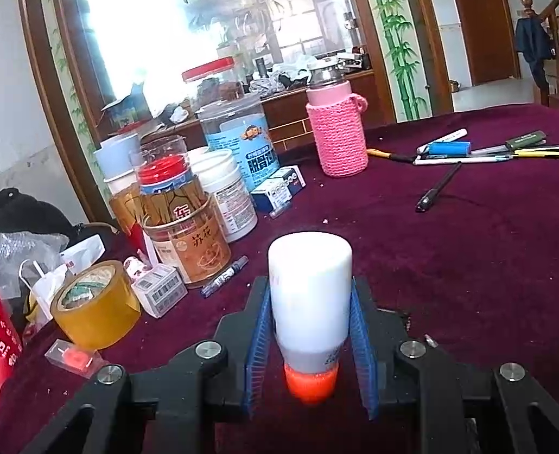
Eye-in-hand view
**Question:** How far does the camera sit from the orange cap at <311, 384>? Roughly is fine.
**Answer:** Approximately 0.11 meters

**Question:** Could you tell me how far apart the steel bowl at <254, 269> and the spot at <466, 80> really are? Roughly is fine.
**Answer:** Not found

